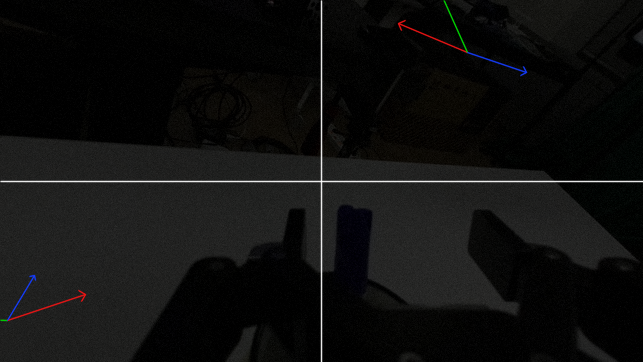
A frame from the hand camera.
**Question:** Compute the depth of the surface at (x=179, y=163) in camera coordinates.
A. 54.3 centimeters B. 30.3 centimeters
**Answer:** B

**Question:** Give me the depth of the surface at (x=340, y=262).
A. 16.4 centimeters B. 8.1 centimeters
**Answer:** A

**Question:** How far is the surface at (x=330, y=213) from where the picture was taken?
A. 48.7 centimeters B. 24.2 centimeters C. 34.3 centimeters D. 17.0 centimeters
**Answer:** C

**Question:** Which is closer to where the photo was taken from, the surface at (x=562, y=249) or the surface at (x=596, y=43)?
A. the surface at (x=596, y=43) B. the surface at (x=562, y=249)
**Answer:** B

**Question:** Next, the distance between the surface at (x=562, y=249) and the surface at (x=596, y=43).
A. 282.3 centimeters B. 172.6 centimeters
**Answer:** A

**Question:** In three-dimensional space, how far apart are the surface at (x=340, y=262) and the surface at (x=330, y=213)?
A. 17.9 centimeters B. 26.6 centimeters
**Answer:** A

